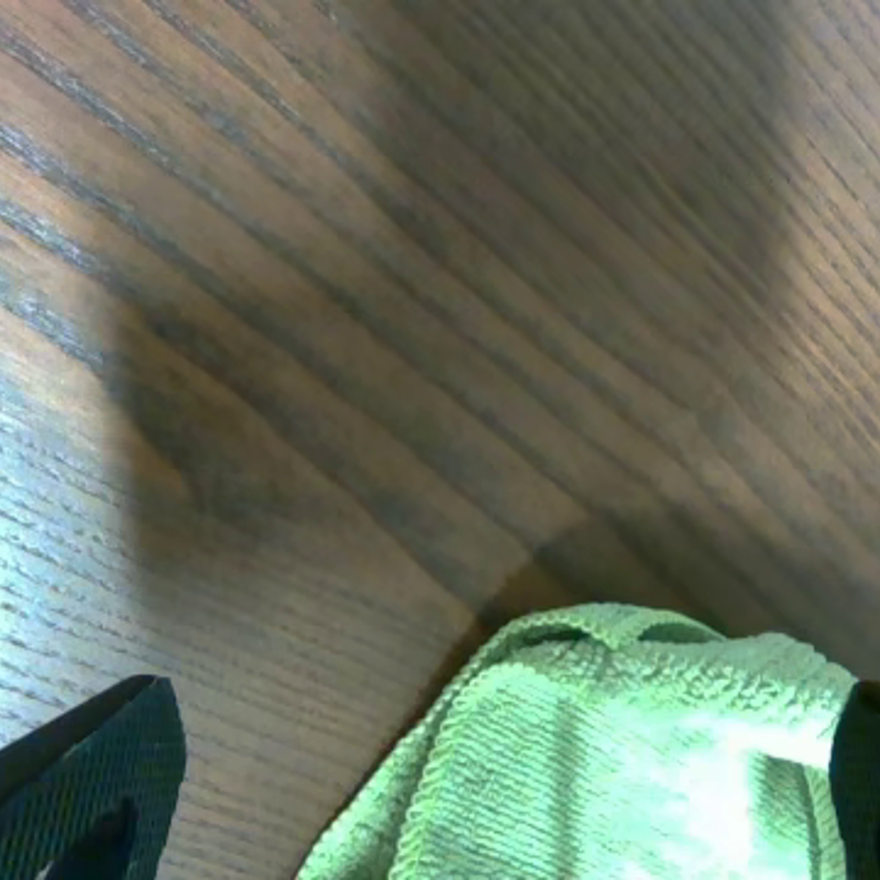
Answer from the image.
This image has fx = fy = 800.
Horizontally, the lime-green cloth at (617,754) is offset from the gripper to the right.
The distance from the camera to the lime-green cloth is 17.9 cm.
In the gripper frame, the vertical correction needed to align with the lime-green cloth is 7.0 cm down.
